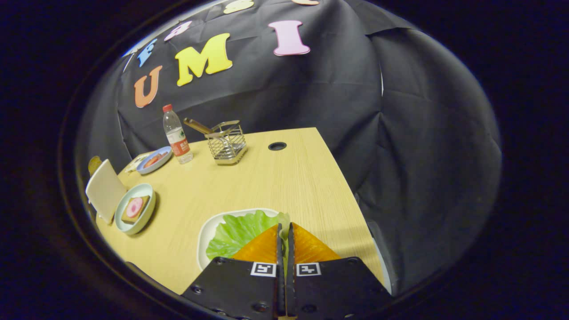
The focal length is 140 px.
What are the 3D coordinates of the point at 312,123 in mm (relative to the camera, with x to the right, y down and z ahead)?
(117, -224, 682)

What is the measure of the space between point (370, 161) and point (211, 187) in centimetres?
76.3

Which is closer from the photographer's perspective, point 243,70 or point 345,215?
point 345,215

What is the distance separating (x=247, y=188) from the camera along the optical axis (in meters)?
0.284

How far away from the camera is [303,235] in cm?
11.2

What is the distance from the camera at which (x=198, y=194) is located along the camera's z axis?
272 mm

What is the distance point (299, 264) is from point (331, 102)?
71.1cm

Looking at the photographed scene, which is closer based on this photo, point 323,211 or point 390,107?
point 323,211

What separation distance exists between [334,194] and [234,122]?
0.344 m

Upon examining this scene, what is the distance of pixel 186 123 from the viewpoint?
24.3 centimetres

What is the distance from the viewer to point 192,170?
1.200 feet

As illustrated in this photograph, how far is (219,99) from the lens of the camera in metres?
0.582

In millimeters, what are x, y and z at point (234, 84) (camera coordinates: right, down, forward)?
(-256, -429, 548)

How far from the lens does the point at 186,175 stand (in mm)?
342

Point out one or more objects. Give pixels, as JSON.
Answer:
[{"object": "bread", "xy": [134, 207]}]

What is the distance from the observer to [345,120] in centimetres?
64.9

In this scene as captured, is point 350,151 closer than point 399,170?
No

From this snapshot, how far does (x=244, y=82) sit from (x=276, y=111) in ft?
0.752
